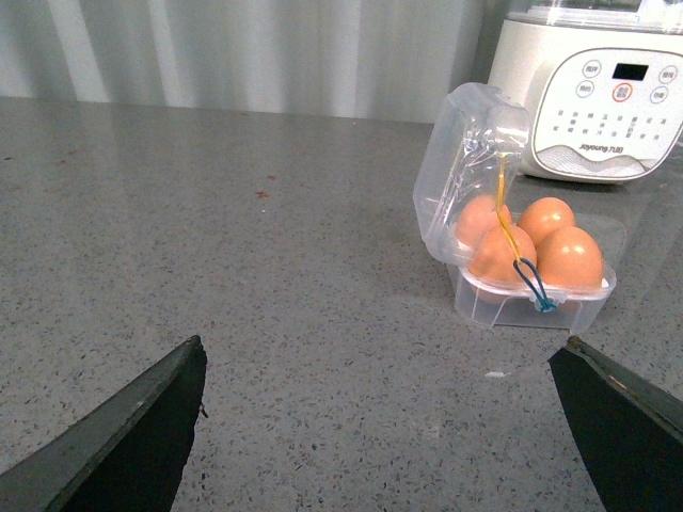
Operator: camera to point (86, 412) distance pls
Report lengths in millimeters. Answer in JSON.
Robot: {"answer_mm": 210}
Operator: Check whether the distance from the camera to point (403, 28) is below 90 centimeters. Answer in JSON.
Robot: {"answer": true}
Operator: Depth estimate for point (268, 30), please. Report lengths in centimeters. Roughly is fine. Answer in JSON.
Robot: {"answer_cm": 66}
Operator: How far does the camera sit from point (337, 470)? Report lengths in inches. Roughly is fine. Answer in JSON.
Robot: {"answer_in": 7}
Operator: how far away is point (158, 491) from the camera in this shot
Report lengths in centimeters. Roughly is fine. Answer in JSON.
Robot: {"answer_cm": 8}
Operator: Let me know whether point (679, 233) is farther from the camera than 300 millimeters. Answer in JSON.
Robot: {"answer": true}
